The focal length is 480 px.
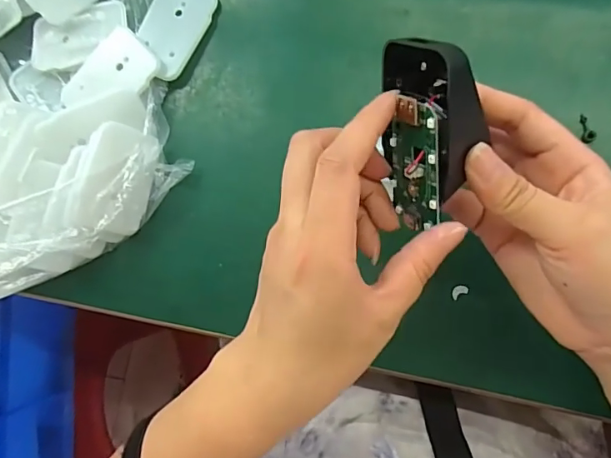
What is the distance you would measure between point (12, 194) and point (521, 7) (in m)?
0.340

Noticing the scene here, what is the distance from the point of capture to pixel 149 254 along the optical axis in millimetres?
339

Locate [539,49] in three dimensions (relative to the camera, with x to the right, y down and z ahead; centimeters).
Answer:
(14.6, -11.2, 29.7)

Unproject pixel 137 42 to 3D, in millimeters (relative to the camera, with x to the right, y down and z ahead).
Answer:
(-114, -127, 327)

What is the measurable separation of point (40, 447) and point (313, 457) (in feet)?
1.217

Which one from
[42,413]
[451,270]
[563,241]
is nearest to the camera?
[563,241]

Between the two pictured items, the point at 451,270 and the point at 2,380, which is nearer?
the point at 451,270

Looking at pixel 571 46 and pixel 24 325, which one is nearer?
pixel 571 46

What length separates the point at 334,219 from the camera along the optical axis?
19.2cm

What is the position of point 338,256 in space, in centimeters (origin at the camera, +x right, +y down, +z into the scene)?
(1.3, 1.1, 19.2)

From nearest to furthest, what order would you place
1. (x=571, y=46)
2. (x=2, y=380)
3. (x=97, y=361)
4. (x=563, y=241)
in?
(x=563, y=241) < (x=571, y=46) < (x=2, y=380) < (x=97, y=361)

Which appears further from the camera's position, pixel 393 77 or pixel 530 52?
pixel 530 52

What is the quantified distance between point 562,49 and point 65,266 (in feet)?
1.140

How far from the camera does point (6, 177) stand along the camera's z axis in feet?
0.999

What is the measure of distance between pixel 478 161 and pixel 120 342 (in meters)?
0.655

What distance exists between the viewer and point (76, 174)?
30.6 centimetres

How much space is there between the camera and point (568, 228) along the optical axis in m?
0.199

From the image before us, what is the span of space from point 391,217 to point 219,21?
193 mm

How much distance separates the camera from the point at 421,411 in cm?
34.2

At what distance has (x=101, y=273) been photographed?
0.342 m

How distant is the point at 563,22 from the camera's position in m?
0.294

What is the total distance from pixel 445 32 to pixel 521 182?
0.144 m

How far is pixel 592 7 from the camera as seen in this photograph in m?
0.292
